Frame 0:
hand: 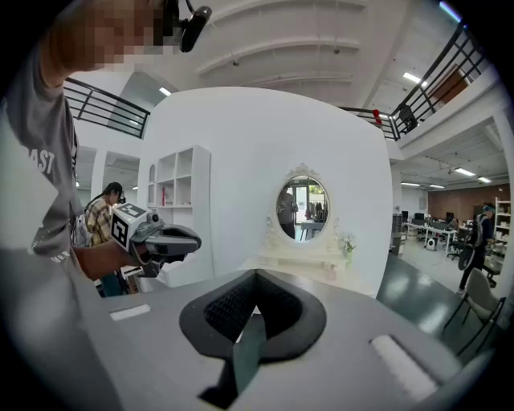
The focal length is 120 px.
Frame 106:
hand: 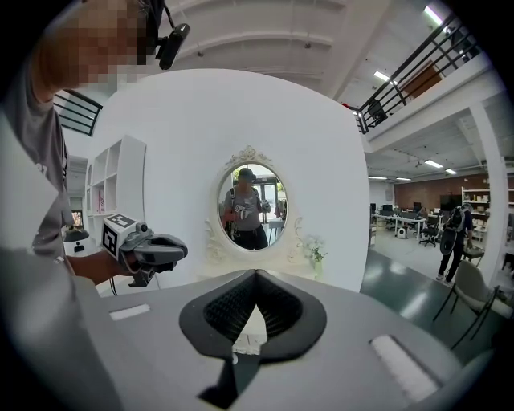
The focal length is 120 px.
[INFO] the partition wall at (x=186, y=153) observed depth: 0.81 metres
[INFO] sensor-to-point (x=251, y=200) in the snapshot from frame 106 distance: 0.79 metres
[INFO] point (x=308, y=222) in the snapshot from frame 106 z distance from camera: 0.74 metres
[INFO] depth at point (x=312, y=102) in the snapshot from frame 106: 0.75 metres
